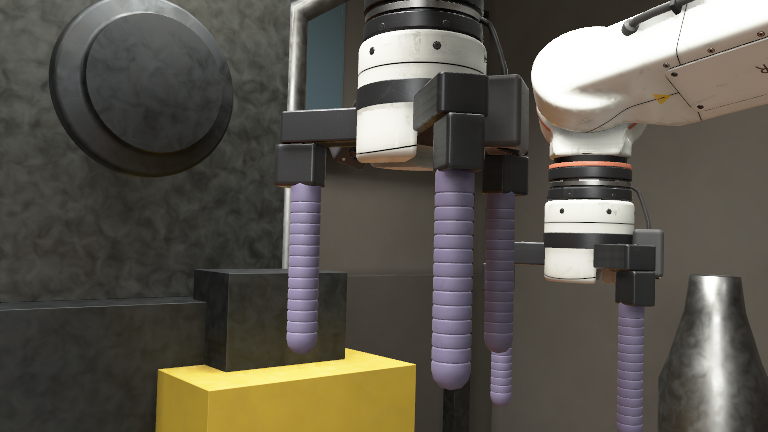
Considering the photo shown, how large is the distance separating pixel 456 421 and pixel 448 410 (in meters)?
0.083

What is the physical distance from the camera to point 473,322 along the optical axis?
460.3 cm

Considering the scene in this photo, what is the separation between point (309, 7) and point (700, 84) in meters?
2.393

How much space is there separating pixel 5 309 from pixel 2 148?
19.31 inches

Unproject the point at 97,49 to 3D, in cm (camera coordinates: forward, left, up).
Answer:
(188.0, 78.3, 45.5)

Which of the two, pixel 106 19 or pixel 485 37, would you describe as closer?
pixel 106 19

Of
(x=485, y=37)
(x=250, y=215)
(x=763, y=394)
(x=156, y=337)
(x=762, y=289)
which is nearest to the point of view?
(x=156, y=337)

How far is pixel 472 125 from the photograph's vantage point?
0.935 ft

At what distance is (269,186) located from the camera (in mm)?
2588

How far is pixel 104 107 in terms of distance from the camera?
1.890m

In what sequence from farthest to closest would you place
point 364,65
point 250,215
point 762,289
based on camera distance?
point 762,289
point 250,215
point 364,65

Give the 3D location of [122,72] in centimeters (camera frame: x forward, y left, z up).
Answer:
(191.3, 72.7, 39.9)

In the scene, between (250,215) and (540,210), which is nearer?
(250,215)

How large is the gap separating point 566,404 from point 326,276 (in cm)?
252.8

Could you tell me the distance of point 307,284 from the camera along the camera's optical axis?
1.237ft

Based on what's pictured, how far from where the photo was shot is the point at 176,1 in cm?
236.1

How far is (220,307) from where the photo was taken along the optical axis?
83.83 inches

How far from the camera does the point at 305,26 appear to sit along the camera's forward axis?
8.835 ft

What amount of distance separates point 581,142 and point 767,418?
276.2 cm

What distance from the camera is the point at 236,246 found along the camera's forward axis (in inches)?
98.36

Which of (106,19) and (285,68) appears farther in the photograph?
(285,68)

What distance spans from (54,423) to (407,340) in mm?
2549

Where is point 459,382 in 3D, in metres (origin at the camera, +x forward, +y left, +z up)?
(0.289, -0.032, -0.070)
